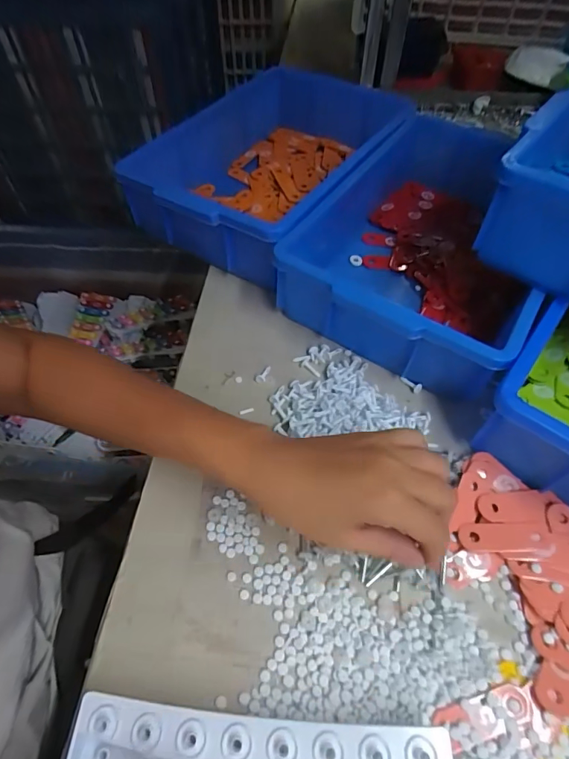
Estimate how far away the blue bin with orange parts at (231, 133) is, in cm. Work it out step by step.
Edges: (116, 174), (412, 106)
Physical size ≈ 41.2 cm
Size in pixels = √((412 − 116)² + (174 − 106)²) = 304 px
Focal length ≈ 430 px
Depth = focal length × physical size ÷ size in pixels = 430 × 41.2 ÷ 304 = 58.3 cm
